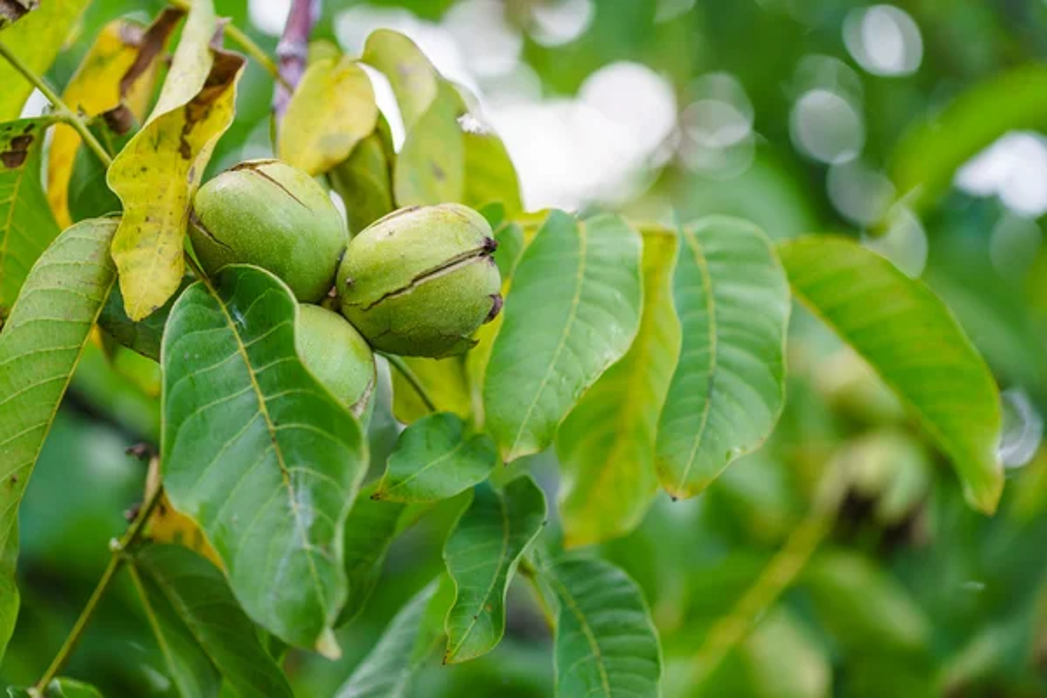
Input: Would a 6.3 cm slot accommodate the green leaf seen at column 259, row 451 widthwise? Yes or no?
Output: Yes
